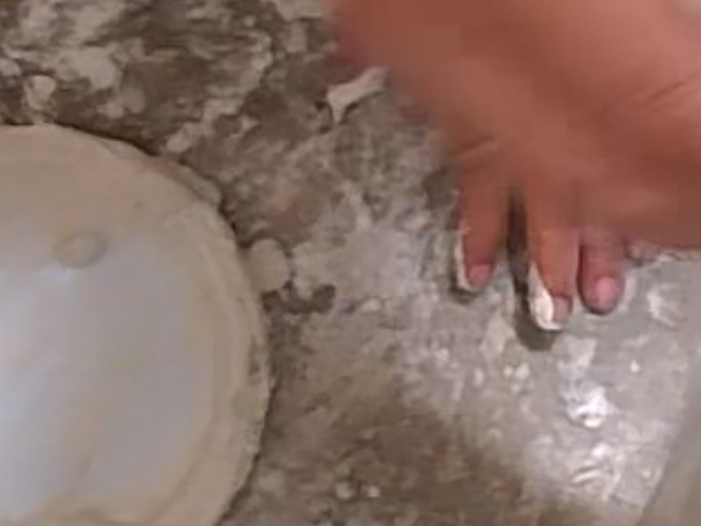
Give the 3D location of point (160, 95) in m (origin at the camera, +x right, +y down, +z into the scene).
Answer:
(-0.074, -0.065, 0.489)

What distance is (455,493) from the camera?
1.521ft

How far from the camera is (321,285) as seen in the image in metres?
0.48

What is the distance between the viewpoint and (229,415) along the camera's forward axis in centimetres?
45.4

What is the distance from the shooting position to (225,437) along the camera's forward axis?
452mm

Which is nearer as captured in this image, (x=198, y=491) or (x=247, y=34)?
(x=198, y=491)

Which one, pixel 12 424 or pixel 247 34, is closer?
pixel 12 424

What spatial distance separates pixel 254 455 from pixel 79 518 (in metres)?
0.07

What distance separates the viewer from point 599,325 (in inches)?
18.83

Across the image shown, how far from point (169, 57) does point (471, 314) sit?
15.2 cm

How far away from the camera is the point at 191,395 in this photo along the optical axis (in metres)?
0.46

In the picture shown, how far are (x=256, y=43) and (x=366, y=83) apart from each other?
55 millimetres

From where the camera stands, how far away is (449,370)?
0.47 m

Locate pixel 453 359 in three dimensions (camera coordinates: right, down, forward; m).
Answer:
(0.037, 0.036, 0.475)

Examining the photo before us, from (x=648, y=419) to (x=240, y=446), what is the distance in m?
0.15

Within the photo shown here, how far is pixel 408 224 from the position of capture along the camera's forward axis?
48.5cm

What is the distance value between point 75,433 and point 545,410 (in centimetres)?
17.0

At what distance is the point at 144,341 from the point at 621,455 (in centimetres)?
17.7

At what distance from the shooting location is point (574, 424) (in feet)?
1.54

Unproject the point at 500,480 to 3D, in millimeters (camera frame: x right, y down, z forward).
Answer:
(53, 78, 465)
